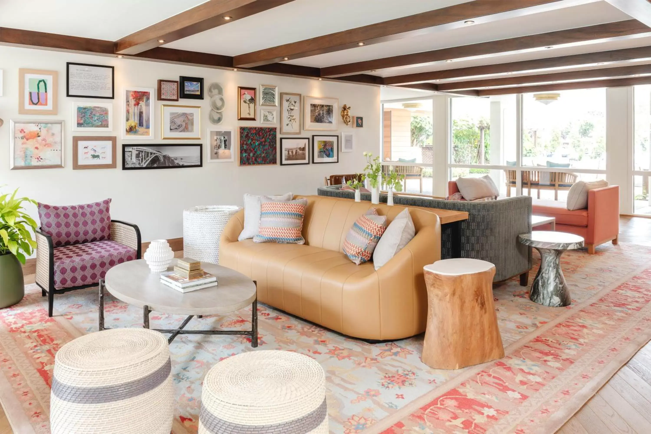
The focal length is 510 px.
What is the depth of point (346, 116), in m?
8.477
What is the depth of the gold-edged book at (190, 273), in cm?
340.2
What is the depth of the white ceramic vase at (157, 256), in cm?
369.7
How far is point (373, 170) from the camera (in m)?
4.625
